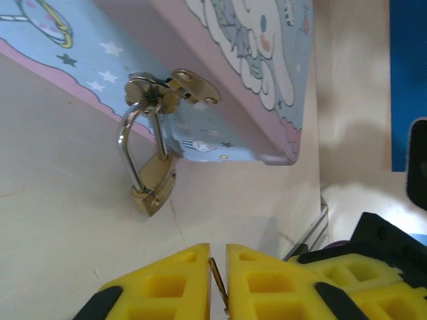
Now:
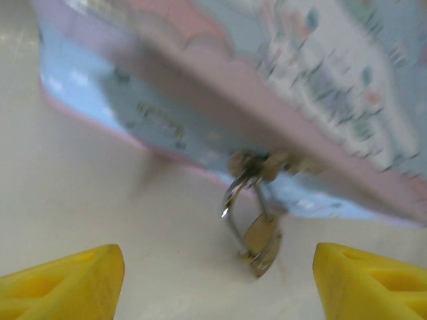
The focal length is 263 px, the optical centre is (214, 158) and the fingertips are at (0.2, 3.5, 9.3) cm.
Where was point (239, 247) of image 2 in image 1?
[134, 182]
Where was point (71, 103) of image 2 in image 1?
out of view
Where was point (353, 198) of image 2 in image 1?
[242, 136]
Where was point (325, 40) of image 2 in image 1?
out of view
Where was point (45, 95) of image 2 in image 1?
out of view
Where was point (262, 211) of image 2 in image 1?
[159, 147]
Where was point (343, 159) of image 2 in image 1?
[240, 90]
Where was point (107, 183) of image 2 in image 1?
out of view
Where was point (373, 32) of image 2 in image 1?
out of view
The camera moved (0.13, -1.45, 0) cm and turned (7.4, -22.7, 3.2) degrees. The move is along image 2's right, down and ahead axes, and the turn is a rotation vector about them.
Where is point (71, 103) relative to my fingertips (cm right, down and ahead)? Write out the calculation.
Match in image 1: out of view, so can't triangulate
Estimated depth ≈ 10.4 cm
Right of the camera = (x - centre x) · depth / focal length = (71 - 214) · 10.4 / 263 = -5.7 cm
Down from the camera = (y - centre y) · depth / focal length = (103 - 158) · 10.4 / 263 = -2.2 cm
From the fingertips = (right, down, depth) - fingertips = (-5.7, -2.2, 10.4) - (0.2, 3.5, 9.3) = (-5.9, -5.7, 1.1) cm
Is that point where the fingertips would close? no
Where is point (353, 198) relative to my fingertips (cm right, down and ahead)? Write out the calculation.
Match in image 1: (242, 136)
Lens distortion: small
With the camera's turn undone = (242, 136) rotated by (-7.4, 22.7, -3.2) degrees = (358, 165)
Shift in y = 165 - 198 = -33 px
Pixels from centre = 165 - 158 = 7 px
Depth = (focal length · move down - pixels from centre · move ahead) / shift = (263 · (-1.45) - 7 · 0) / (-33) = (-381.35 - 0) / (-33) = -381.35 / (-33) = 11.6 cm
Right of the camera = (x - centre x) · depth / focal length = (353 - 214) · 11.6 / 263 = 6.1 cm
Down from the camera = (y - centre y) · depth / focal length = (198 - 158) · 11.6 / 263 = 1.8 cm
From the fingertips = (right, down, depth) - fingertips = (6.1, 1.8, 11.6) - (0.2, 3.5, 9.3) = (5.9, -1.7, 2.3) cm
Is that point where the fingertips would close? no
